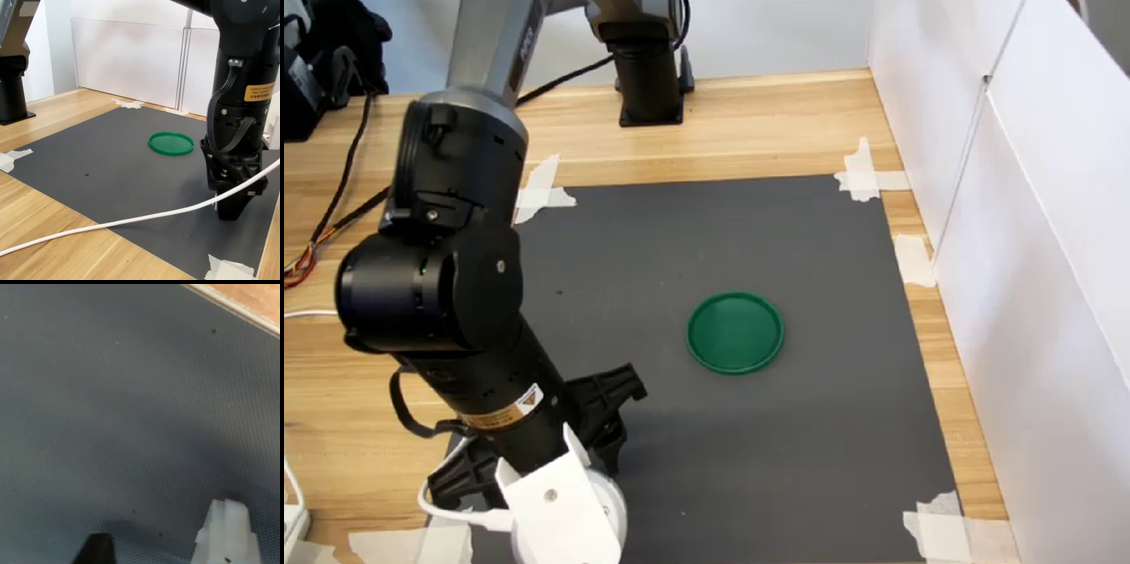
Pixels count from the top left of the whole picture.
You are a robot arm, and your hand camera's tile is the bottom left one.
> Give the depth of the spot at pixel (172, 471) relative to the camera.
It's about 11.9 cm away.
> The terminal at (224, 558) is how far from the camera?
Approximately 10.0 cm.
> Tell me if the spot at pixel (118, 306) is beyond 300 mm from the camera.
nope
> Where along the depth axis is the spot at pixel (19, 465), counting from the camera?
Its depth is about 12.4 cm.
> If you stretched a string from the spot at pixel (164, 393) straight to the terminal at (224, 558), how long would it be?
I'd say 4.1 cm.
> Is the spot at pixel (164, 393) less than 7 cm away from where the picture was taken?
nope
